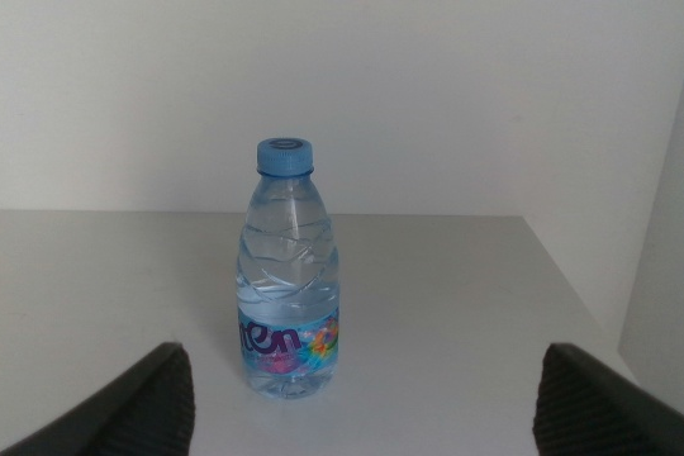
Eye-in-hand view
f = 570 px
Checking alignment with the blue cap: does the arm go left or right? Left
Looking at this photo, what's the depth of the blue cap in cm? 32.0 centimeters
